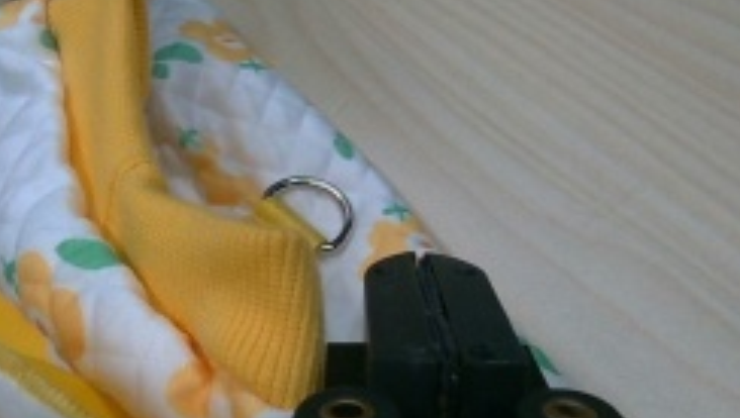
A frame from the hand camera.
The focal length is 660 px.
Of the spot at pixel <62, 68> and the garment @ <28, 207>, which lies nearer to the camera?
The garment @ <28, 207>.

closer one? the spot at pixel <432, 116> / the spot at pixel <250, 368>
The spot at pixel <250, 368>.

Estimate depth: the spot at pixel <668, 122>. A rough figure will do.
Around 20 cm.

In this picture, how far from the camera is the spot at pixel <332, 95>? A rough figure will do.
Around 22 cm.

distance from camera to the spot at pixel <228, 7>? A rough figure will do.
Around 26 cm.

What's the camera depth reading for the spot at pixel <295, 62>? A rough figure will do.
Around 24 cm.

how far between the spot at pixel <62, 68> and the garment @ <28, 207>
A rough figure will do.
Around 4 cm.

